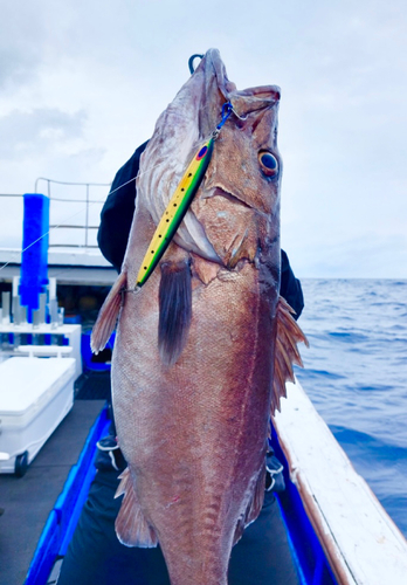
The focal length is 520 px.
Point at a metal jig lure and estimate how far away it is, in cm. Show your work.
Location: (179, 202)
Edge pixels: (135, 289), (228, 102)
Span in the image = √((228 − 135)² + (289 − 102)²) = 209 px
Physical span ≈ 24.0 cm
Distance from the camera = focal length × physical span ÷ span in the image = 520 × 24.0 ÷ 209 = 59.7 cm
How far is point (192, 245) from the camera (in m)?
0.629
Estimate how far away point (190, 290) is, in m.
0.614
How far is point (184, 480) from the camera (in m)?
0.617
